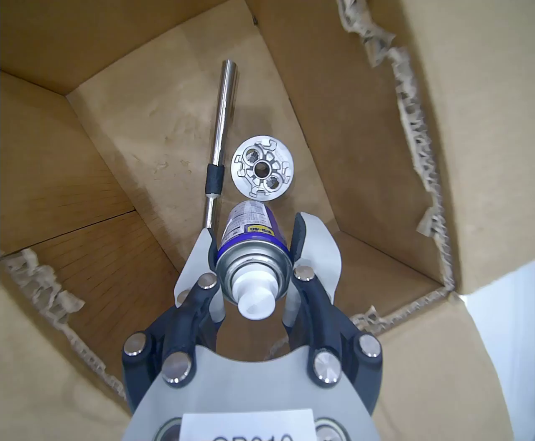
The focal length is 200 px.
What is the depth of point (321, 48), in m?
0.127
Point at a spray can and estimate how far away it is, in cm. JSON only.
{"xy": [253, 267], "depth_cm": 9.6}
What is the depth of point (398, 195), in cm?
12.8
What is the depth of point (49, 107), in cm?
17.5
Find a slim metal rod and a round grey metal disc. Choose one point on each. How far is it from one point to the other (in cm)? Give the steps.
Slim metal rod: pixel (229, 71), depth ≈ 20.2 cm
Round grey metal disc: pixel (262, 163), depth ≈ 18.5 cm
Difference in the image plane ≈ 10.9 cm
Depth difference = 20.2 − 18.5 = 1.7 cm
Distance = √(difference in the image plane² + depth difference²) = √(10.9² + 1.7²) = 11.0 cm
